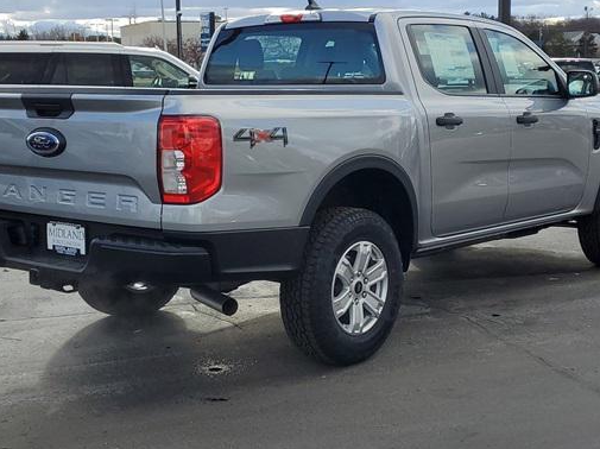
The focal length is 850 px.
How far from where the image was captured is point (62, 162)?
4279 millimetres

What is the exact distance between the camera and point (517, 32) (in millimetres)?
6224

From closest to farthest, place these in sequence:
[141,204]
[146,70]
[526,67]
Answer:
[141,204], [526,67], [146,70]

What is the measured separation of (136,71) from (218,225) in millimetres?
9063

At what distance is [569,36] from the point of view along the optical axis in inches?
2517

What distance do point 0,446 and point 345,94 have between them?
247cm

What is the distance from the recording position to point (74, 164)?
4.23 m

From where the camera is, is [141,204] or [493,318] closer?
[141,204]

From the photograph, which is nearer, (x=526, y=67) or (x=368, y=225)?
(x=368, y=225)

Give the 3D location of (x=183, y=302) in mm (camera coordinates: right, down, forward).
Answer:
(-845, 565, 6200)

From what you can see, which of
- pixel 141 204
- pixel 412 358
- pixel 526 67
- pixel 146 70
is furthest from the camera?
pixel 146 70

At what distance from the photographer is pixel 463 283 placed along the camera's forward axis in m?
6.71

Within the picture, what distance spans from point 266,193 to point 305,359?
1228 mm

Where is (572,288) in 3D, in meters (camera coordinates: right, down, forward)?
(2.07, 0.48, 6.52)

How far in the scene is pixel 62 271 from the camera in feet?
14.0

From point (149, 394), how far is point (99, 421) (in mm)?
381

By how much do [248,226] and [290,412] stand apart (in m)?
0.93

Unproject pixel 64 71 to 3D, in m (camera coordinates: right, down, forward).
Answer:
(-3.32, -2.15, 11.96)

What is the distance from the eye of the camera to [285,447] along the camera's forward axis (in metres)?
3.78

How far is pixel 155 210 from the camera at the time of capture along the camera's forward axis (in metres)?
3.98

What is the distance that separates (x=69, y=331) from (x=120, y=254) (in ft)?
5.70

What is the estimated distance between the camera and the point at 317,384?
14.9ft

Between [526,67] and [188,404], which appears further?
[526,67]
